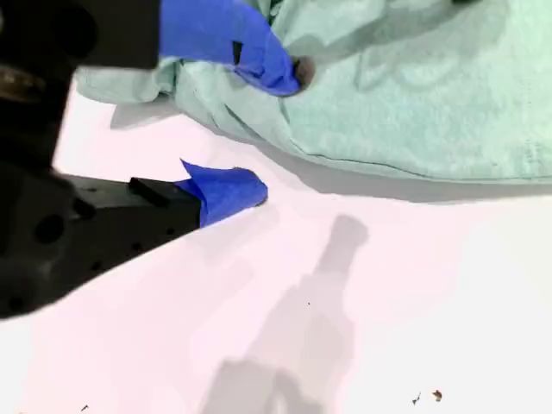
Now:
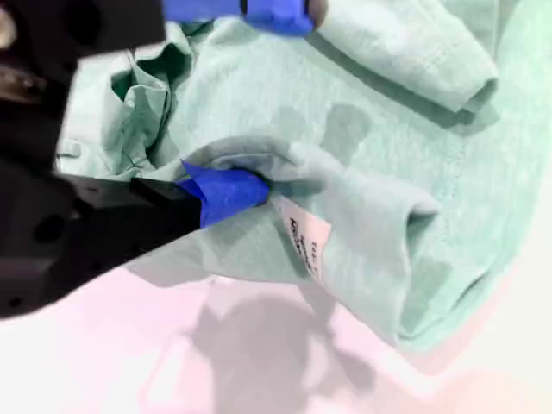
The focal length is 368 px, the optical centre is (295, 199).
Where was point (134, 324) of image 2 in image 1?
[216, 232]
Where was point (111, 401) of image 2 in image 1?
[181, 300]
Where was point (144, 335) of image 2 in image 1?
[226, 238]
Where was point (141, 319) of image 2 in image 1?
[223, 227]
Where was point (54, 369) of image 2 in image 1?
[116, 283]
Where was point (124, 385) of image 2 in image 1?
[198, 283]
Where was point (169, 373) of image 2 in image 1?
[250, 265]
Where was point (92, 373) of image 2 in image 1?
[162, 280]
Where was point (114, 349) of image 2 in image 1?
[191, 255]
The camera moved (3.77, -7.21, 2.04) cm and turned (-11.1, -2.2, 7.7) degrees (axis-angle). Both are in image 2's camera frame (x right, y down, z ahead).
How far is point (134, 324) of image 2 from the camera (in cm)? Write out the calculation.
In image 1: (216, 232)
Lens distortion: too large to triangulate
Depth ≈ 16.2 cm
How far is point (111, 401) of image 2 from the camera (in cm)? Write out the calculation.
In image 1: (181, 300)
Lens distortion: too large to triangulate
Depth ≈ 16.4 cm
